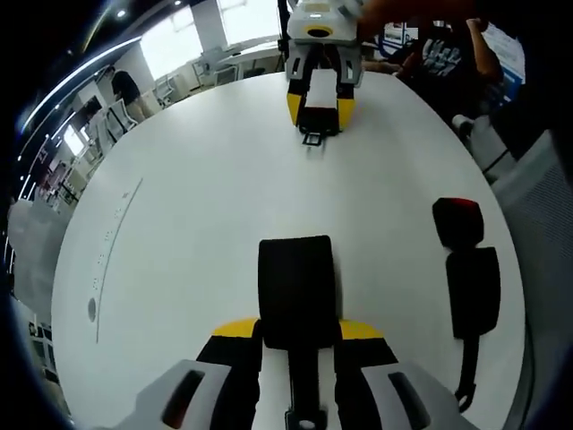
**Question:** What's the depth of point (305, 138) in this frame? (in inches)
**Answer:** Approximately 8.5in.

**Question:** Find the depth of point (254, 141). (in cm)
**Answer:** Approximately 23.9cm.

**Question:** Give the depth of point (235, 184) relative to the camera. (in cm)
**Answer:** Approximately 20.3cm.

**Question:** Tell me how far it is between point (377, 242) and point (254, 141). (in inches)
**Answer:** Approximately 8.0in.

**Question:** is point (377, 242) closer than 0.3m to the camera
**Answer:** Yes.

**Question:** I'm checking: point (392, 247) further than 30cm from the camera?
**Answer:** No.

